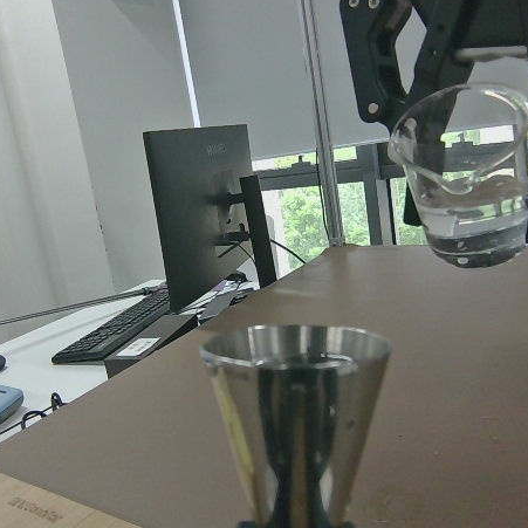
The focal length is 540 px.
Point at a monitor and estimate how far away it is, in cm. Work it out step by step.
Pixel: (204, 183)
Edges: (197, 128), (221, 279)
Apparent span = sqrt((221 - 197)^2 + (279 - 128)^2) = 153 px
True span: about 31.0 cm
Distance = focal length * true span / apparent span = 540 * 31.0 / 153 = 109.4 cm
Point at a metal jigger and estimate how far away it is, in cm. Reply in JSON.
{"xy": [295, 388], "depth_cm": 11.0}
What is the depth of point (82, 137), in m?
2.353
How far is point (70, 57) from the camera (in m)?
2.320
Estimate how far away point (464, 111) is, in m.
0.210
